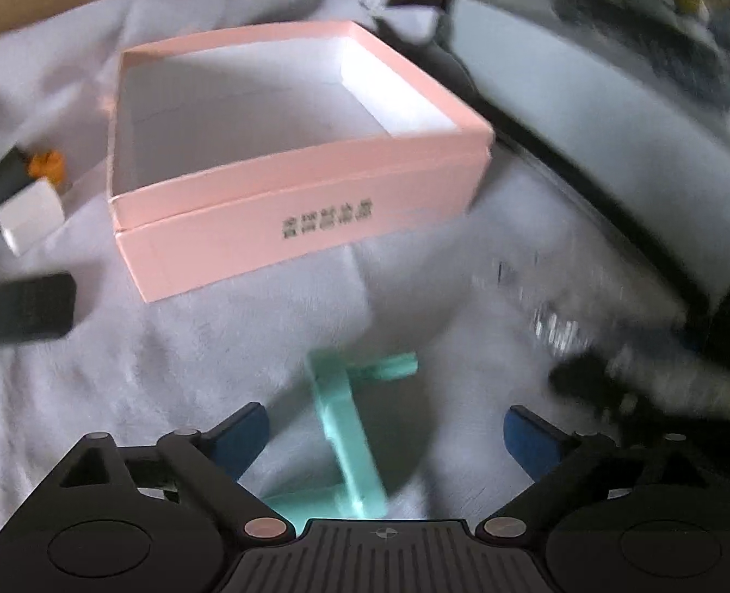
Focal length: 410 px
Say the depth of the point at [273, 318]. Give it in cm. 18.7 cm
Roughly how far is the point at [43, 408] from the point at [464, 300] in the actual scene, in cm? 21.7 cm
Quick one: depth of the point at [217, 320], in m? 0.182 m
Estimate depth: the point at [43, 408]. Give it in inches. 5.4 in
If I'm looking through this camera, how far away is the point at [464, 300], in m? 0.208 m
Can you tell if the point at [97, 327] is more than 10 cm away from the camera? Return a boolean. true
